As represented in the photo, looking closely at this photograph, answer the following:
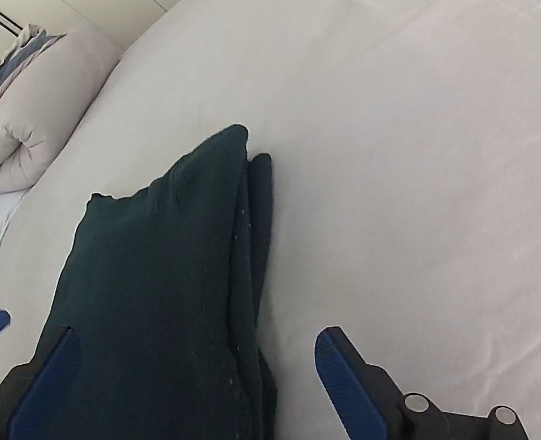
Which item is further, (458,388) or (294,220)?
(294,220)

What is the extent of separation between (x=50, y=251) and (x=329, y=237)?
0.52m

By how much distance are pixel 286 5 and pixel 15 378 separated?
51.7 centimetres

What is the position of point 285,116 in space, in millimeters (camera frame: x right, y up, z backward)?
(16, 95, -312)

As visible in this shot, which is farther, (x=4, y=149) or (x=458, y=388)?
(x=4, y=149)

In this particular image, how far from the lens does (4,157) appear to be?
94.7cm

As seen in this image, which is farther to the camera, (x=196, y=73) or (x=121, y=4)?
(x=121, y=4)

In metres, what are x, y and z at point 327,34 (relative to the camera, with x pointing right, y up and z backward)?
(0.070, 0.199, -0.339)

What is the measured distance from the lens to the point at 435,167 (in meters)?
0.20

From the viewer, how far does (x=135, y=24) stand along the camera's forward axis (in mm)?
2029

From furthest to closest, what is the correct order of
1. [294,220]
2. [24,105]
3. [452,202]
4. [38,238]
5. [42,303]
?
[24,105] > [38,238] > [42,303] > [294,220] > [452,202]

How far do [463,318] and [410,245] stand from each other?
52 mm

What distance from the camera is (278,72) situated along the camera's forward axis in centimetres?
35.7

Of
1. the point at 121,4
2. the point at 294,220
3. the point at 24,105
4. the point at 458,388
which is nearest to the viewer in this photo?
the point at 458,388

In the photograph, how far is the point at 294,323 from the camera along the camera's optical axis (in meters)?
0.20

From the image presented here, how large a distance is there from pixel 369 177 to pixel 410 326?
10.0 cm

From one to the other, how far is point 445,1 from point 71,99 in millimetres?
1124

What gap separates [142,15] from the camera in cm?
198.4

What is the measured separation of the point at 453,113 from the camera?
0.20 m

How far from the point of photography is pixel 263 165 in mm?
279

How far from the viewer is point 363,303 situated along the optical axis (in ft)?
0.59

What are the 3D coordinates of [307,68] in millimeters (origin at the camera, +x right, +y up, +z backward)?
(43, 152, -330)

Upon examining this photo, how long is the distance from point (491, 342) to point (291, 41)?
366 mm
